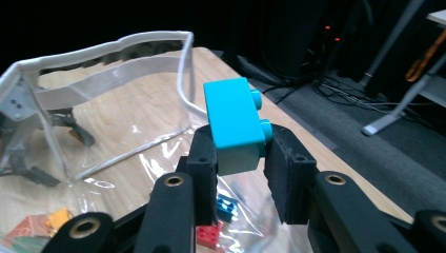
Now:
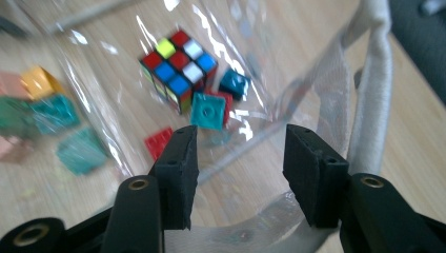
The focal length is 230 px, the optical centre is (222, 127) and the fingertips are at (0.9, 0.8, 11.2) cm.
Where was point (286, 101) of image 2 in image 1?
[268, 214]
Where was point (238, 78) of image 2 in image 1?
[227, 202]
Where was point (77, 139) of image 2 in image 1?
out of view
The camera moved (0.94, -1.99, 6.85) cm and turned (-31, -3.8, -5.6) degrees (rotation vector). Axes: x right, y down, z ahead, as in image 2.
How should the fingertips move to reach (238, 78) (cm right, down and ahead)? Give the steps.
In image 1: (227, 202)
Lens distortion: small
Without the rotation = (227, 202) rotated by (31, 3.8, 5.6) degrees = (241, 75)
Disparity in x = 241 - 238 = 3 px, too small to triangulate
Estimated depth ≈ 25.7 cm
Right of the camera = (x - centre x) × depth / focal length = (238 - 222) × 25.7 / 230 = 1.8 cm
Down from the camera = (y - centre y) × depth / focal length = (78 - 127) × 25.7 / 230 = -5.5 cm
From the fingertips = (right, down, depth) - fingertips = (1.8, -5.5, 25.7) - (0.9, 0.8, 11.2) = (0.9, -6.3, 14.5) cm
Between the fingers? no
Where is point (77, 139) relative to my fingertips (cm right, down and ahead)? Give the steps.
In image 1: out of view, so can't triangulate
Estimated depth ≈ 22.5 cm
Right of the camera = (x - centre x) × depth / focal length = (77 - 222) × 22.5 / 230 = -14.2 cm
Down from the camera = (y - centre y) × depth / focal length = (139 - 127) × 22.5 / 230 = 1.2 cm
From the fingertips = (right, down, depth) - fingertips = (-14.2, 1.2, 22.5) - (0.9, 0.8, 11.2) = (-15.1, 0.4, 11.3) cm
Between the fingers? no
